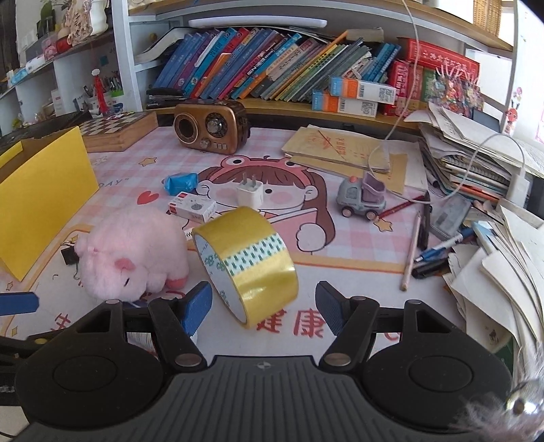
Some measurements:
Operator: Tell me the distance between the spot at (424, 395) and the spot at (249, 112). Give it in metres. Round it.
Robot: about 0.58 metres
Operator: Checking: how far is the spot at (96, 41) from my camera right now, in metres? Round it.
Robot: about 0.54 metres
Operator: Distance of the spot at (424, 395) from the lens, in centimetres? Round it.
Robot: about 4 centimetres
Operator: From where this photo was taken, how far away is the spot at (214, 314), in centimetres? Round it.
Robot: about 21 centimetres
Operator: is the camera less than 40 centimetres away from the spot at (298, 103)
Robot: no
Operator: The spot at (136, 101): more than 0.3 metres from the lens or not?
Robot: yes
